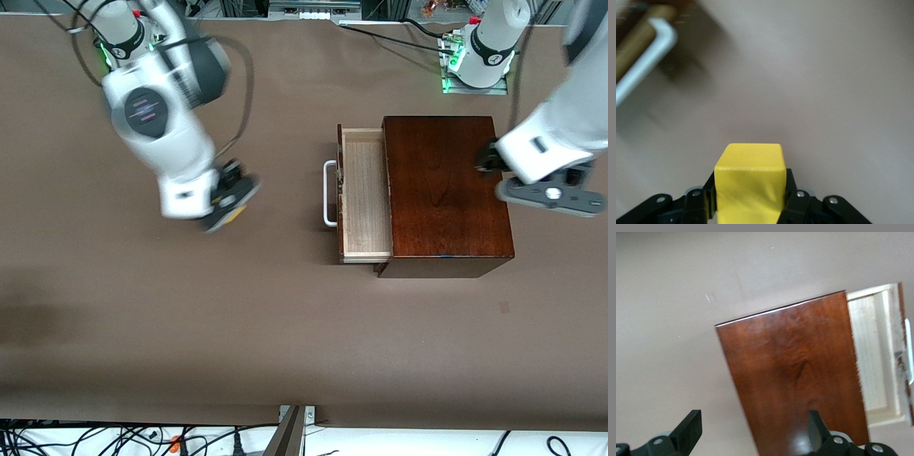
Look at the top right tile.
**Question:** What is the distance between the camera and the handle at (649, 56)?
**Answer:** 272 millimeters

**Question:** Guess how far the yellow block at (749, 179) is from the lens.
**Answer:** 123 millimeters

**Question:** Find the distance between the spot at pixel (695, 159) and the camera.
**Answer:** 421 millimeters

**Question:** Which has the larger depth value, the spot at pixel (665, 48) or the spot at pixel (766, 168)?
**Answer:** the spot at pixel (665, 48)

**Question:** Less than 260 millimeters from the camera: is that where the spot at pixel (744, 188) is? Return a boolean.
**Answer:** true

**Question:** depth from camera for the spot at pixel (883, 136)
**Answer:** 379 millimeters

